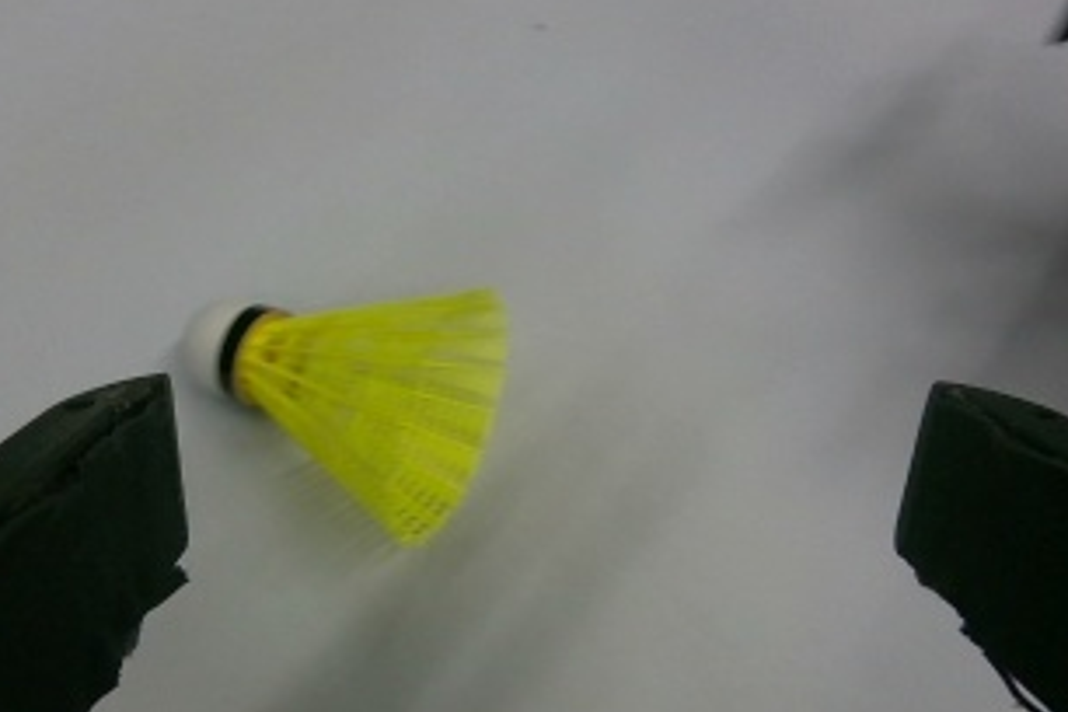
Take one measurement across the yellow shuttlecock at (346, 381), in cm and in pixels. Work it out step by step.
Real size ≈ 4.8 cm
Opposite edges: (342, 308), (353, 503)
Size in the image = √((353 − 342)² + (503 − 308)²) = 195 px
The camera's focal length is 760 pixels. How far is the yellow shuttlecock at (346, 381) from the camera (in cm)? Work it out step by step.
Distance = focal length × real size / size in the image = 760 × 4.8 / 195 = 18.7 cm
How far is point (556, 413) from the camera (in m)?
0.222
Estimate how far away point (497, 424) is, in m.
0.218
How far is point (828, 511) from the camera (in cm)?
21.9
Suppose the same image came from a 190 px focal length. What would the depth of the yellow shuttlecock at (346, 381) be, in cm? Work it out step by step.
Distance = focal length × real size / size in the image = 190 × 4.8 / 195 = 4.7 cm
